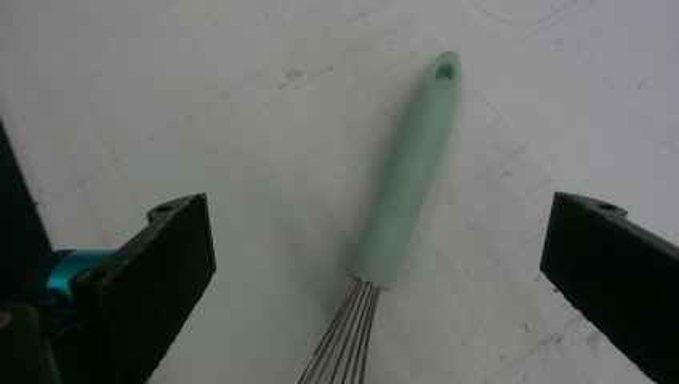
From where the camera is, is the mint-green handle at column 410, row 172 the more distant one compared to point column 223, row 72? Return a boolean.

False

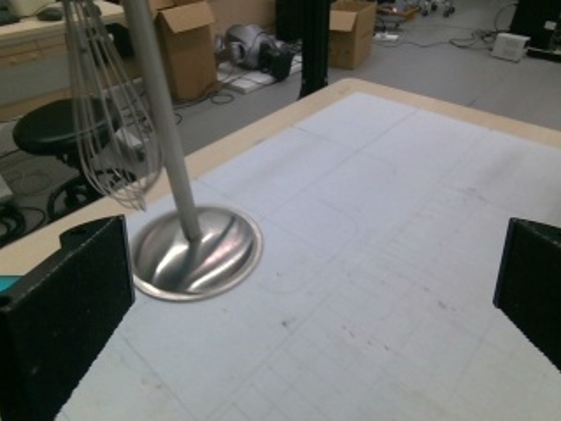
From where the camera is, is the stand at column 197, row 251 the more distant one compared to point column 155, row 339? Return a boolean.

True

